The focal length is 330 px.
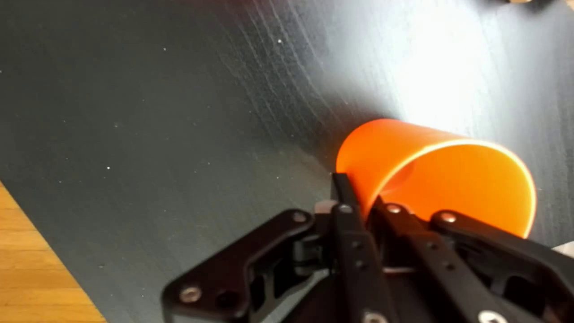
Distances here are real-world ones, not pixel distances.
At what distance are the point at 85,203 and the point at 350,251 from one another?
0.663 ft

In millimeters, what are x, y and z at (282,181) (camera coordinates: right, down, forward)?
(-5, 12, 223)

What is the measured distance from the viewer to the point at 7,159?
21.1cm

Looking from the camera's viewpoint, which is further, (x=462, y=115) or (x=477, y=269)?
(x=462, y=115)

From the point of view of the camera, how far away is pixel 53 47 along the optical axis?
0.624 ft

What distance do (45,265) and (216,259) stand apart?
2.974 ft

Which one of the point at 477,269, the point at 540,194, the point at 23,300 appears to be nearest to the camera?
the point at 477,269

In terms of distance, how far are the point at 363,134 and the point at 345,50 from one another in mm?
52

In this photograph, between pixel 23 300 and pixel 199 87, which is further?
pixel 23 300

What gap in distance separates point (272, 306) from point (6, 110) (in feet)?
0.678

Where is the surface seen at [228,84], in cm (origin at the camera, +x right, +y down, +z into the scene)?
(-3.7, -4.8, 20.1)

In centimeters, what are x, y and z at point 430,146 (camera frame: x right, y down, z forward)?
(5.6, -0.7, 13.1)

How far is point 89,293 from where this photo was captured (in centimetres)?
24.7

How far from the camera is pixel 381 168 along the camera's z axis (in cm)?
13.9

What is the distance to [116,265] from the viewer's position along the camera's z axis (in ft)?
0.788

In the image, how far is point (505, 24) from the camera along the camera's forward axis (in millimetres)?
195

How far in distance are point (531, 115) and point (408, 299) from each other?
19.3 centimetres

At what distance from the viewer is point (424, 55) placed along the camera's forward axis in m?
0.200

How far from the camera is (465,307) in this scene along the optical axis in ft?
0.237

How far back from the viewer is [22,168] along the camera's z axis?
21.3 cm

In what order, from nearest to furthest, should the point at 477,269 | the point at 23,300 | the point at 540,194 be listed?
the point at 477,269
the point at 540,194
the point at 23,300

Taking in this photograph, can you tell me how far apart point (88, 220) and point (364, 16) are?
0.224 m
